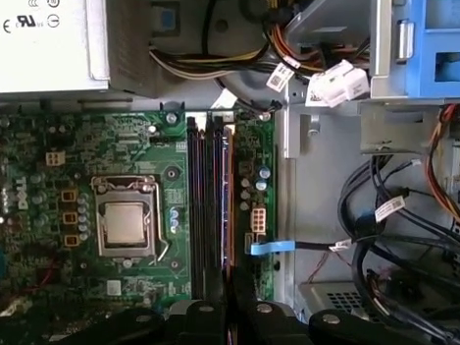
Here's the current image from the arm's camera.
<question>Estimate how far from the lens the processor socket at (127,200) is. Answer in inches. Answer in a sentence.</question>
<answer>It's 12.1 in away.</answer>
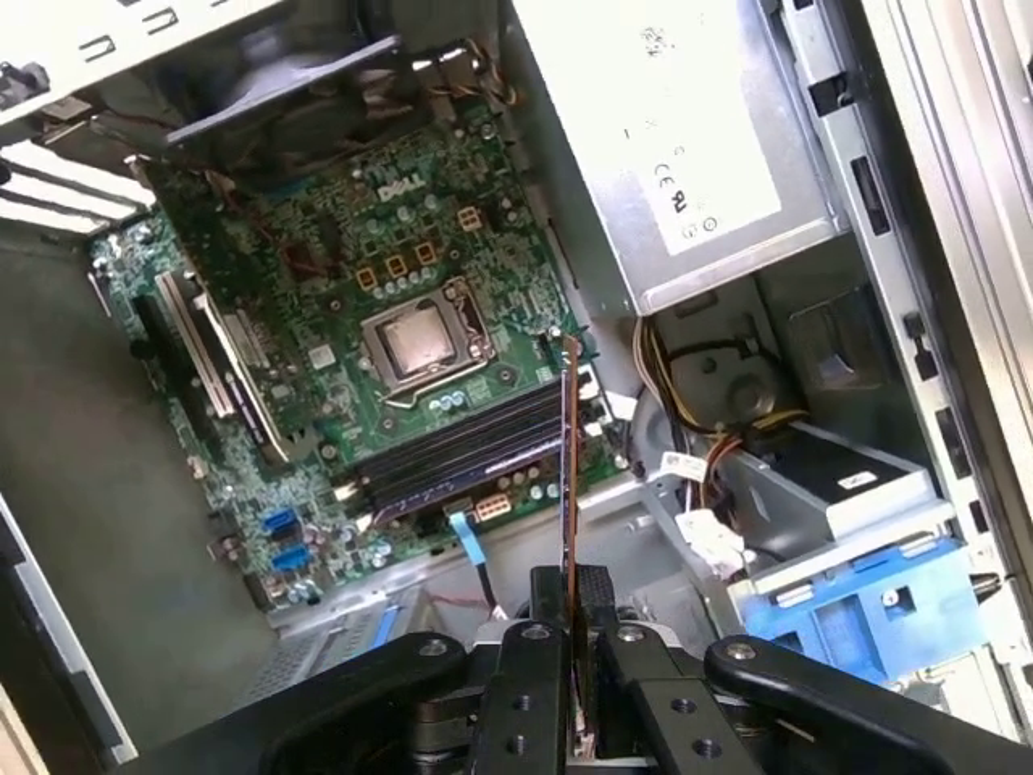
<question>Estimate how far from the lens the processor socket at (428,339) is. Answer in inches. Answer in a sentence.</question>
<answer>It's 14.4 in away.</answer>
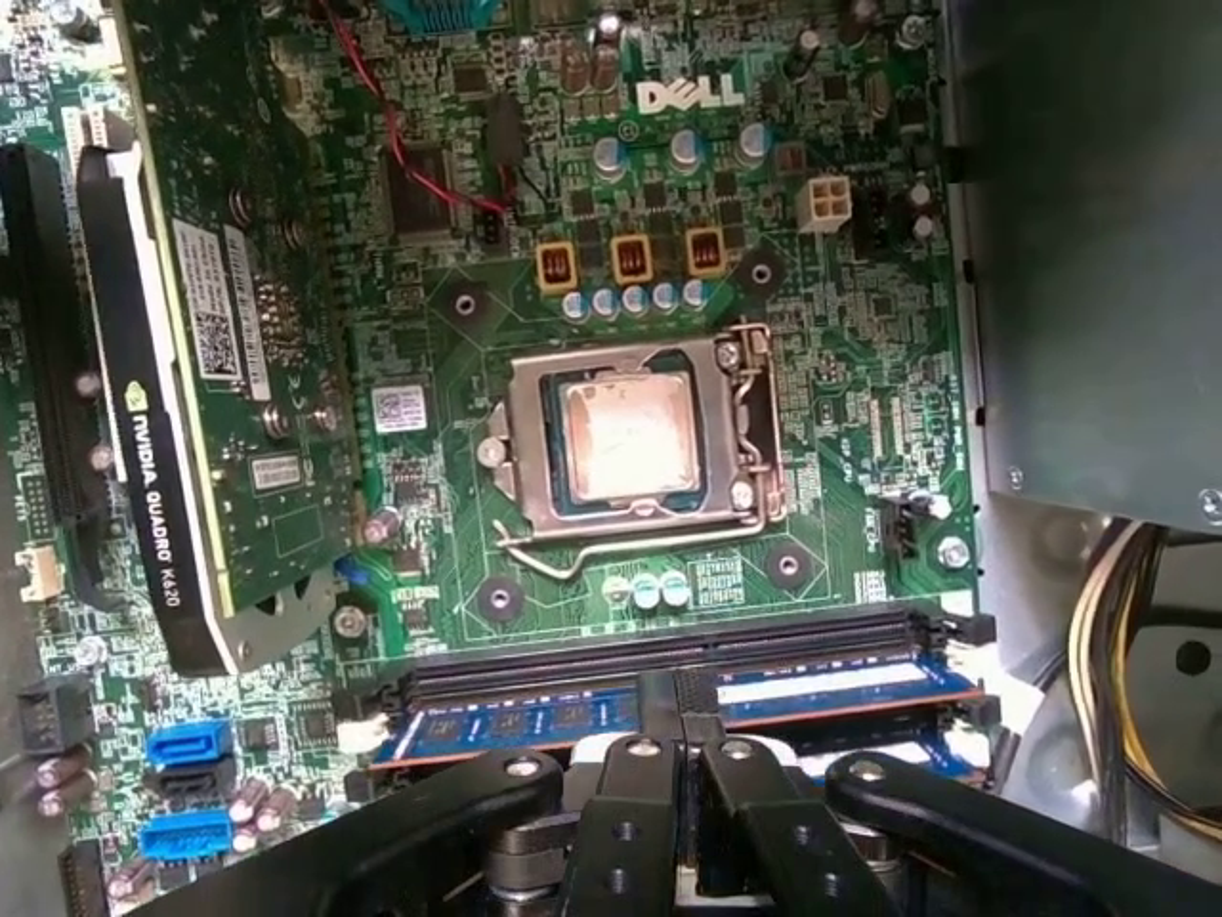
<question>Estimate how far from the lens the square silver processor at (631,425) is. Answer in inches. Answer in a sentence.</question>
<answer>It's 7.4 in away.</answer>
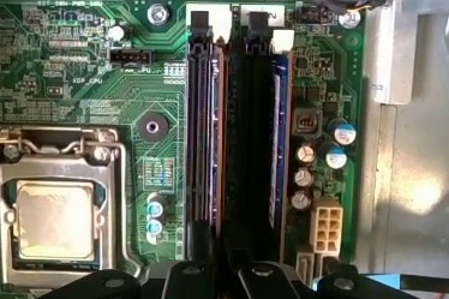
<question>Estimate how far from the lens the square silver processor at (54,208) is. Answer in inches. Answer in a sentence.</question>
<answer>It's 7.3 in away.</answer>
